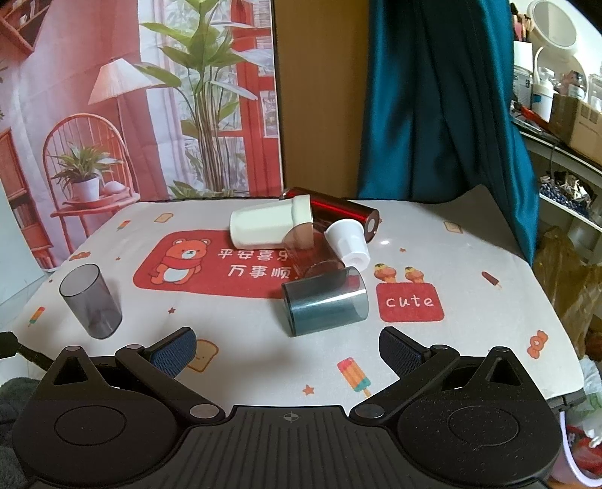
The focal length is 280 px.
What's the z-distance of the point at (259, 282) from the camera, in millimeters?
409
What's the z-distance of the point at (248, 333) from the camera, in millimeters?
335
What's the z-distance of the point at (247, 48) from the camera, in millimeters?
587
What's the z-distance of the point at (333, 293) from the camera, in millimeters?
303
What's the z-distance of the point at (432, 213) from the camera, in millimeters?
555
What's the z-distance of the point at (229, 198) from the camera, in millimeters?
879
